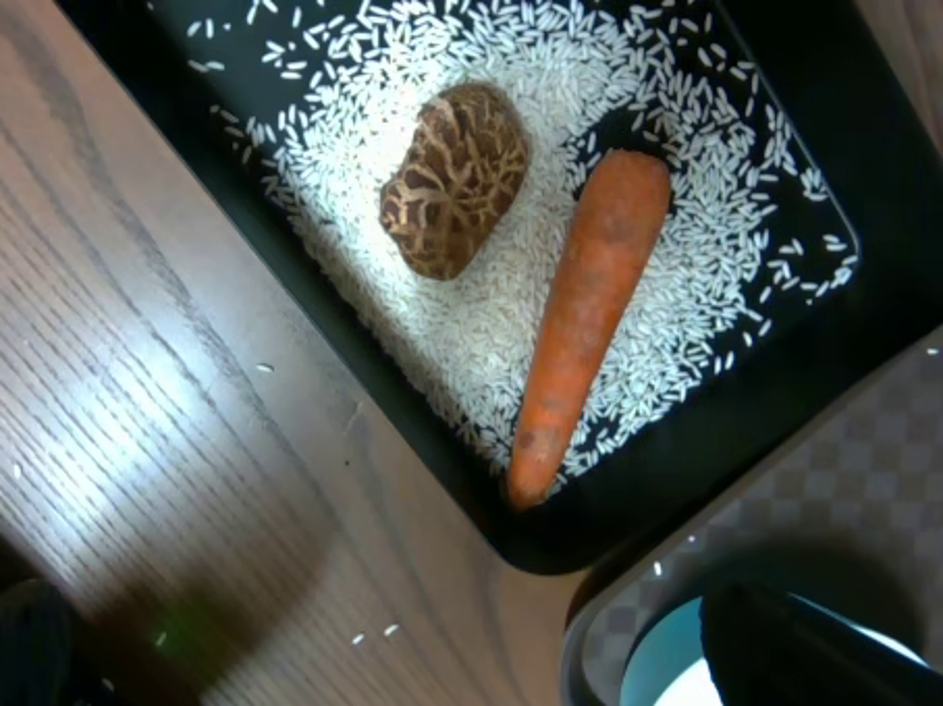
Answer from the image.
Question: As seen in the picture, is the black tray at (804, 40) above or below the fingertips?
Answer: above

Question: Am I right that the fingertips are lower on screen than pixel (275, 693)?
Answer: no

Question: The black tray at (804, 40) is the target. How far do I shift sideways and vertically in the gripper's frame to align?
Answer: 13.7 cm to the right / 7.5 cm up

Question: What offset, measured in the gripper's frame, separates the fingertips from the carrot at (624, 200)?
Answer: 7.8 cm to the right / 2.7 cm up / 15.3 cm forward

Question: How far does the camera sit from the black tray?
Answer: 21.8 cm

